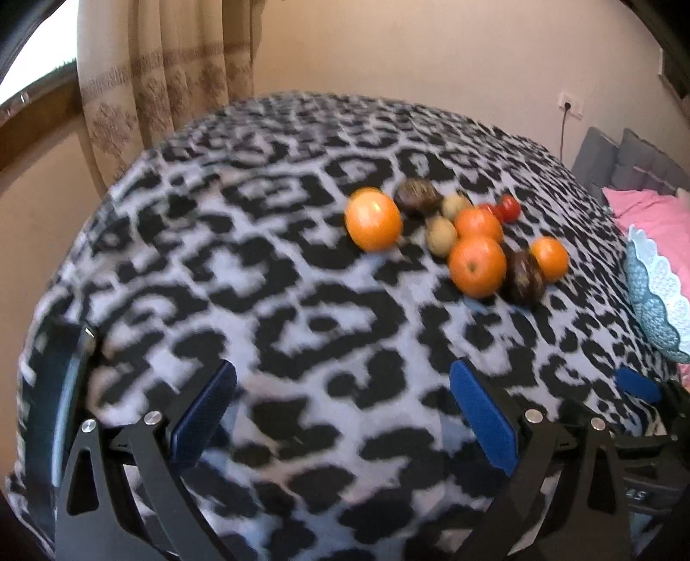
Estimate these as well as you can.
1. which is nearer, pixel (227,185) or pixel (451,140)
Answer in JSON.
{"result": "pixel (227,185)"}
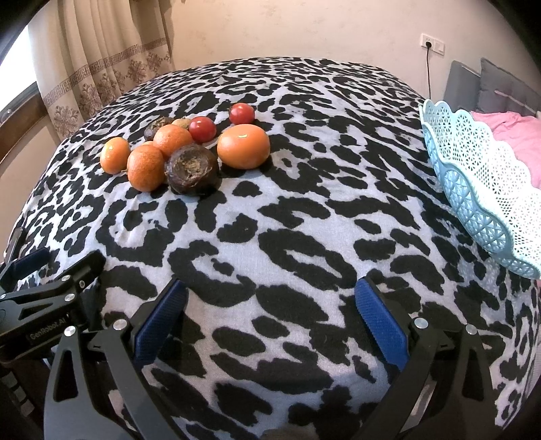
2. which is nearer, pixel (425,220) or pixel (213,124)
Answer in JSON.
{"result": "pixel (425,220)"}
